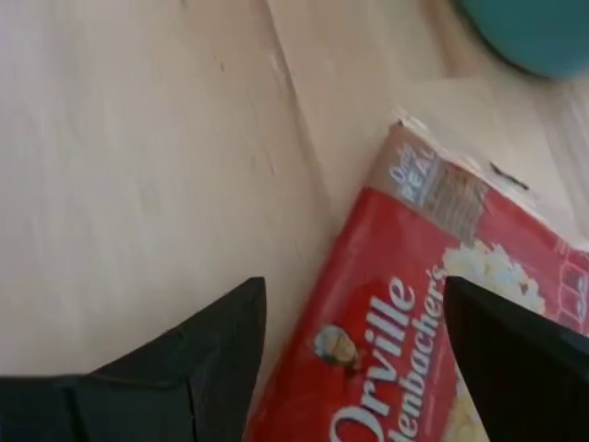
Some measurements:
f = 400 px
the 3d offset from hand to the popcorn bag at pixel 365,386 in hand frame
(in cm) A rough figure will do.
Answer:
Right: 0 centimetres, then down: 2 centimetres, then back: 1 centimetre
